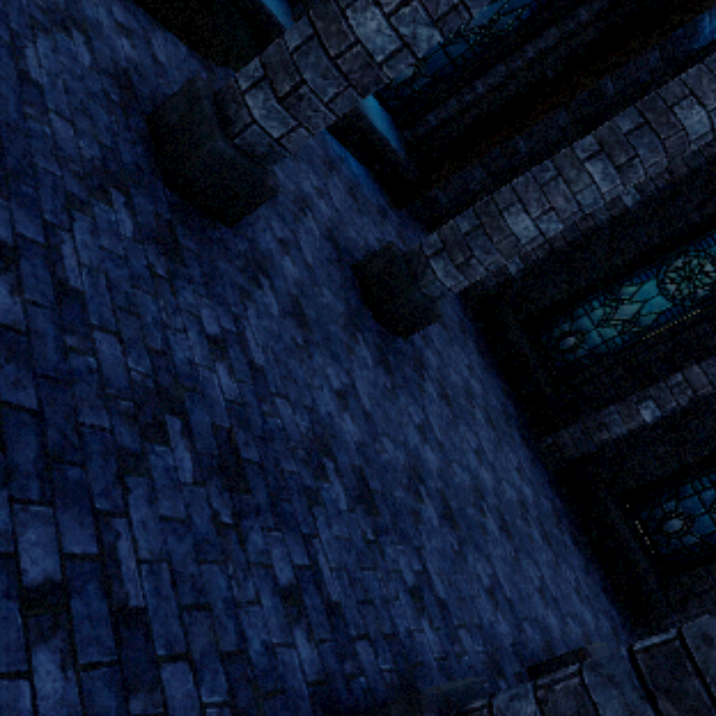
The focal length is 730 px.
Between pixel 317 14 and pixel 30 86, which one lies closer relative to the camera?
pixel 30 86

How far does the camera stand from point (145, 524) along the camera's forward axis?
117 inches

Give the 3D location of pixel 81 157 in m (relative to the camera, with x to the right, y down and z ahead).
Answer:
(-1.58, -1.14, 4.00)

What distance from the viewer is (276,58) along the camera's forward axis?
4.65 meters

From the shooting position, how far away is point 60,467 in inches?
107

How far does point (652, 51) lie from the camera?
445 inches

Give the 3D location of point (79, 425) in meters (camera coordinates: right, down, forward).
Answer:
(-1.15, 0.28, 2.91)

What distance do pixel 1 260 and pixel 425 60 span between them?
8597mm

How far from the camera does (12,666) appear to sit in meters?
2.15

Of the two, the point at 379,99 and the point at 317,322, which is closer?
the point at 317,322

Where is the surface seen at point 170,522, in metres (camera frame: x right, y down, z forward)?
(-0.81, 0.70, 3.12)

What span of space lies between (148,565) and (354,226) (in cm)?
634

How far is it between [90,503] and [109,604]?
39 cm

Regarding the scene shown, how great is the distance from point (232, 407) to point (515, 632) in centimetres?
349

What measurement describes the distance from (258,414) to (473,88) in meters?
7.92

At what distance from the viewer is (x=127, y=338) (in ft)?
11.5

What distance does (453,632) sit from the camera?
5.12 metres

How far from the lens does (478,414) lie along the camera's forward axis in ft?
29.9

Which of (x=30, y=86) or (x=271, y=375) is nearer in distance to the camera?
(x=30, y=86)

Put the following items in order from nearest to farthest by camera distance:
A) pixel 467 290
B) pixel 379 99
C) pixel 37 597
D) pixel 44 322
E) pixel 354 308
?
pixel 37 597
pixel 44 322
pixel 354 308
pixel 379 99
pixel 467 290

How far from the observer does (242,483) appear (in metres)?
3.76

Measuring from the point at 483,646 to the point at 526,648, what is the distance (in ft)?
3.18

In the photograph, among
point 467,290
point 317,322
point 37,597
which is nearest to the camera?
point 37,597
